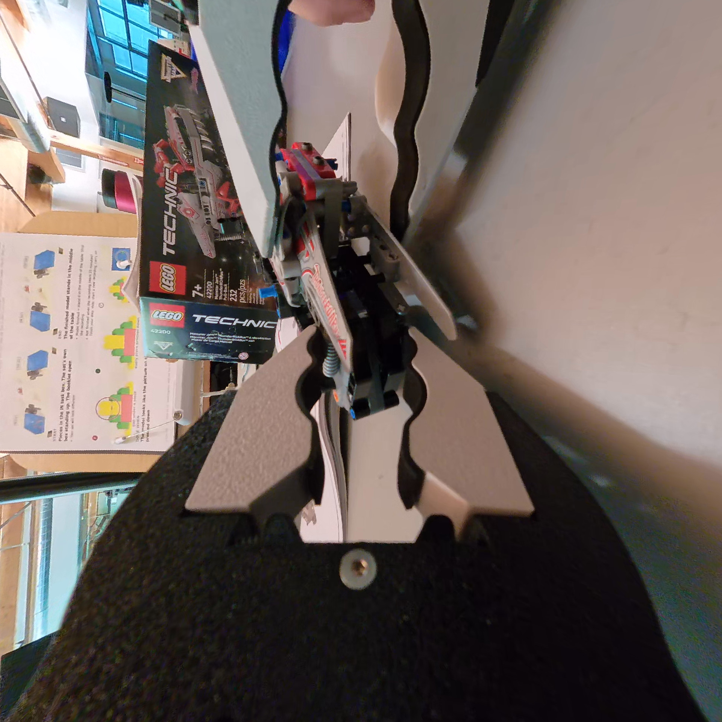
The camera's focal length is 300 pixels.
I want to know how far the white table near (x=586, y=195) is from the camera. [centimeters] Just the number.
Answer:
9.3
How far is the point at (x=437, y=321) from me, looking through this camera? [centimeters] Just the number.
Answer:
12.0
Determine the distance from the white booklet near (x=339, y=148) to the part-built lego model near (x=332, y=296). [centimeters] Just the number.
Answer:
19.6
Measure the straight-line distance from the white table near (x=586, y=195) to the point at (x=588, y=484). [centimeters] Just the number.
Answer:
8.8
